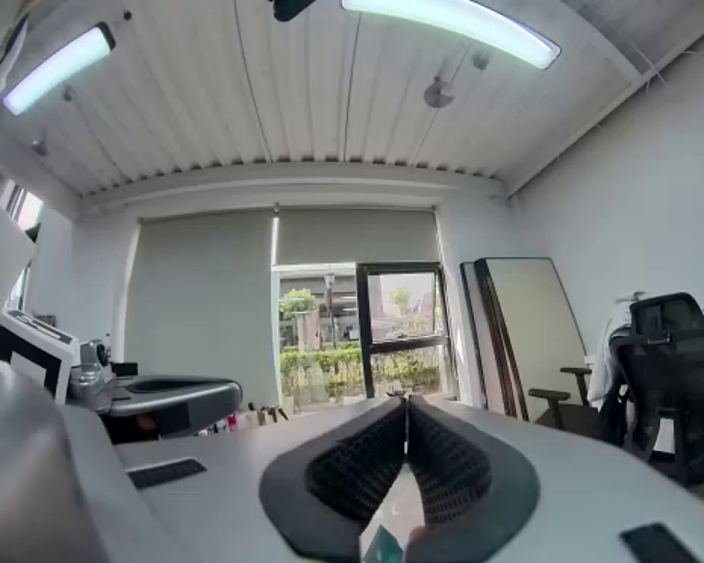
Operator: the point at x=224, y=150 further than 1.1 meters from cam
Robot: Yes.
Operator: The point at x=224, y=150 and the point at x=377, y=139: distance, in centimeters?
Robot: They're about 157.7 centimeters apart.
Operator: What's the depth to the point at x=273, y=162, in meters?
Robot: Depth: 2.354 meters.
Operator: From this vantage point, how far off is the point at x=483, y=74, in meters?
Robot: Depth: 1.219 meters.
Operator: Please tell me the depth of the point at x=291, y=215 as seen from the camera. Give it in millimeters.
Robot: It's roughly 2546 millimeters from the lens.
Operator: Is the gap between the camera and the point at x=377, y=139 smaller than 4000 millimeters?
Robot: Yes.
